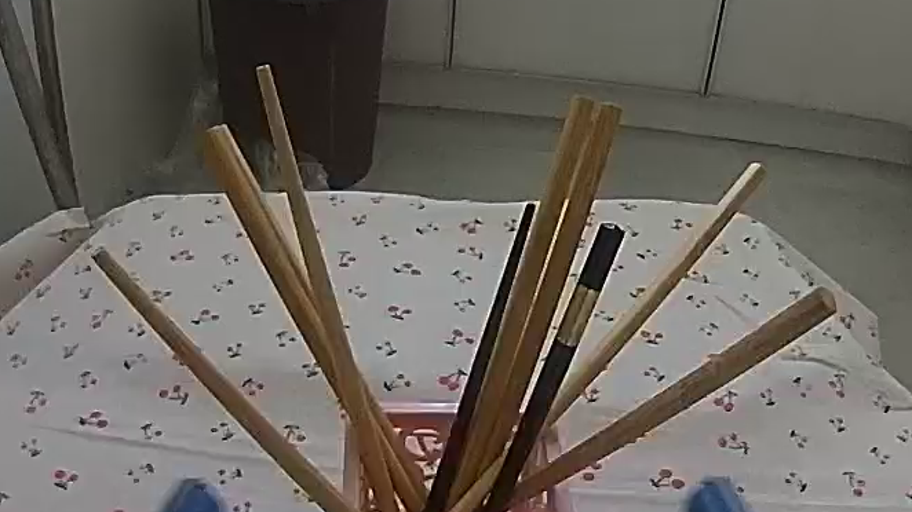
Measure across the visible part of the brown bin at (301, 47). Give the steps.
Physical size: about 21.7 cm
Edges: (214, 47), (380, 69)
Size in pixels = sqrt((380 - 214)^2 + (69 - 47)^2) = 167 px
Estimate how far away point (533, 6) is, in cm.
122.1
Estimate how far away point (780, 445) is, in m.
0.44
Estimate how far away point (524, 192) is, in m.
1.17
